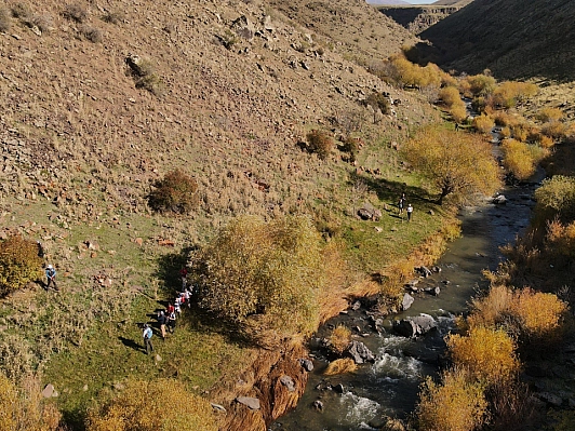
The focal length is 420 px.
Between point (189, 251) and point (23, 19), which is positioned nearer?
point (189, 251)

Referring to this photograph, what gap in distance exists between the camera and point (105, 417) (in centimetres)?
1601

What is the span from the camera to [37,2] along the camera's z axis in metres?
41.1

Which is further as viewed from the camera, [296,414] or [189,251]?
[189,251]

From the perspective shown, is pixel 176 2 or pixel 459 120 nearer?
pixel 176 2

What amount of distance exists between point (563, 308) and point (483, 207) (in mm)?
24266

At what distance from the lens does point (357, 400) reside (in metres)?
20.9

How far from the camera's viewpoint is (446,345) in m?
24.3

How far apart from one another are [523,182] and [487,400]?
40.4m

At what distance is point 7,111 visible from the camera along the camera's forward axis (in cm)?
3046

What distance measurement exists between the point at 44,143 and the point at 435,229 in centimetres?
3245

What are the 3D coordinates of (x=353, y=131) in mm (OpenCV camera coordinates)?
(8422, -10662, 53129)

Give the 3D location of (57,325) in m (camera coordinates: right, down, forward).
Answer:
(-11.37, 5.46, 21.16)

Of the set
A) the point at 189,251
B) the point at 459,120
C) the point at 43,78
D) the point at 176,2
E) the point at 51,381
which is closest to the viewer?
the point at 51,381

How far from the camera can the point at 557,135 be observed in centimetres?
6072

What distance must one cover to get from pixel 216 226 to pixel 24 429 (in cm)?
1765

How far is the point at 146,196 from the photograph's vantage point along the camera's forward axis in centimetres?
3125

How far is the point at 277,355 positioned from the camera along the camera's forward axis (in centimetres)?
2319

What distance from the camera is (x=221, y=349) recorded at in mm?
22307

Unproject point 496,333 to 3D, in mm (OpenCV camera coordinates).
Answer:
(10615, 5975, 21148)

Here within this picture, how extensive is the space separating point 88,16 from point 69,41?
5477mm

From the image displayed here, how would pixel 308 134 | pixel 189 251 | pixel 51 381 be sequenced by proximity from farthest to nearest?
pixel 308 134
pixel 189 251
pixel 51 381

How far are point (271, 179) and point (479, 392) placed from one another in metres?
25.2
